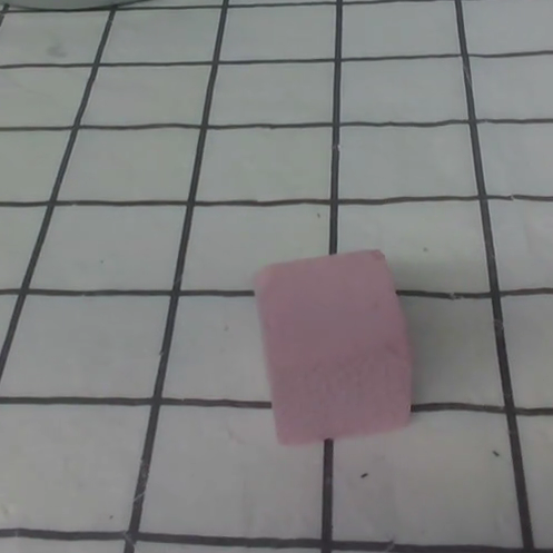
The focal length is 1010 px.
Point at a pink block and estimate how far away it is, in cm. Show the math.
Pixel: (328, 304)
Edges: (323, 257), (349, 435)
Size in pixels = √((349 − 323)² + (435 − 257)²) = 180 px
True size ≈ 4.7 cm
Depth = focal length × true size / size in pixels = 1010 × 4.7 / 180 = 26.4 cm
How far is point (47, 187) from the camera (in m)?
0.353
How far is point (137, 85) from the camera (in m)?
0.392
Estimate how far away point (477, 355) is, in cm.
28.4
